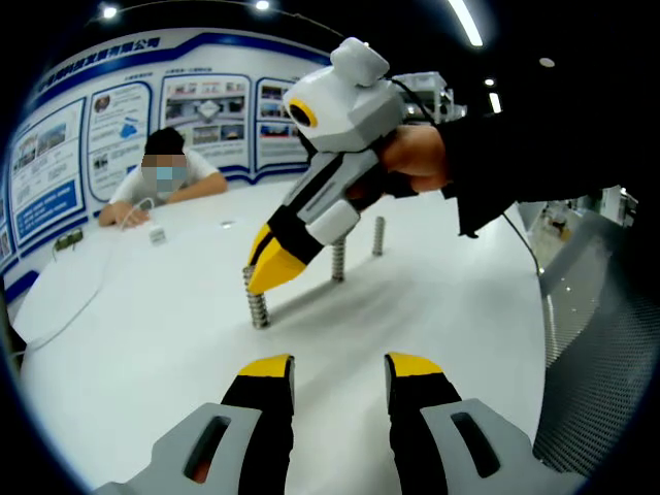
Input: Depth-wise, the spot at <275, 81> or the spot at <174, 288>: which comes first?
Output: the spot at <174, 288>
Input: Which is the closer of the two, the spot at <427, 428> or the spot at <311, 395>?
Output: the spot at <427, 428>
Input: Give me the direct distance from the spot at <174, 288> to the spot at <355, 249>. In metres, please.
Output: 0.272m
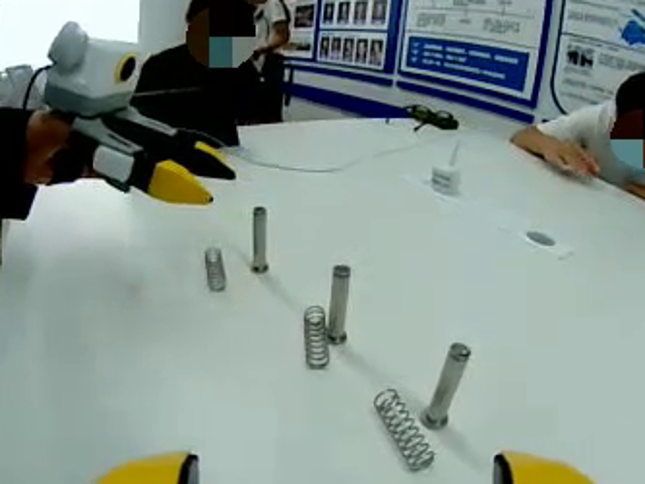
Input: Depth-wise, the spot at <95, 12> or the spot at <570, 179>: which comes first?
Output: the spot at <570, 179>
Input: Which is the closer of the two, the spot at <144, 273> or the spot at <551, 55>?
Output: the spot at <144, 273>
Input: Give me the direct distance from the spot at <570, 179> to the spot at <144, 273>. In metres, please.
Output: 0.870m
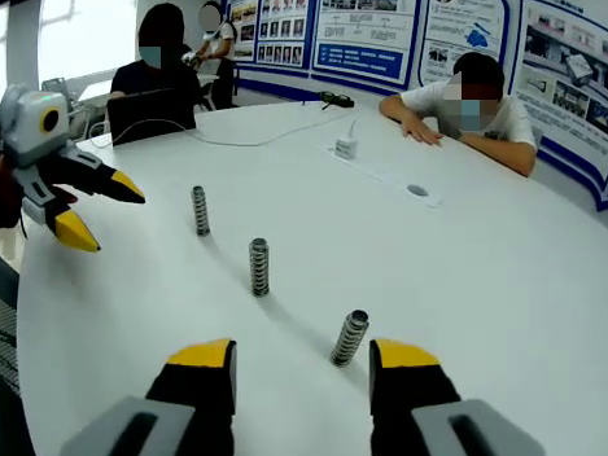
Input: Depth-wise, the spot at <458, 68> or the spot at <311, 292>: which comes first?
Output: the spot at <311, 292>
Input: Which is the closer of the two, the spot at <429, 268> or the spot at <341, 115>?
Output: the spot at <429, 268>
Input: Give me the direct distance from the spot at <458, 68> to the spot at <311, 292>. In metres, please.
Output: 0.858m
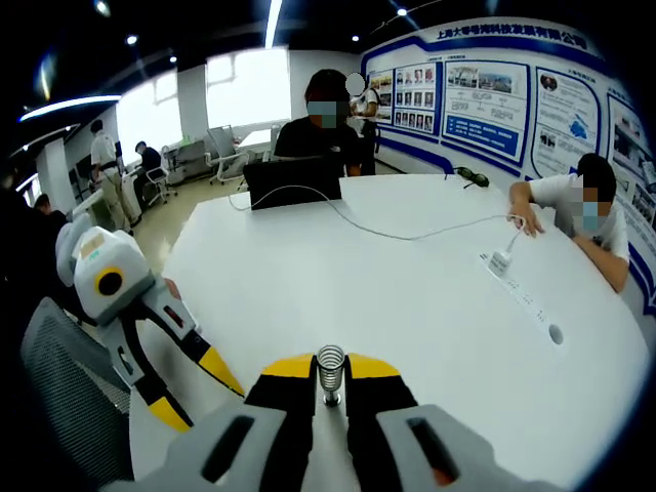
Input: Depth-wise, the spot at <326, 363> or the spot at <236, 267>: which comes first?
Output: the spot at <326, 363>
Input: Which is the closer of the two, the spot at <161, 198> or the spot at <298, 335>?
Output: the spot at <298, 335>
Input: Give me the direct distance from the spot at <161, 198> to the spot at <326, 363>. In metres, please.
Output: 4.538m
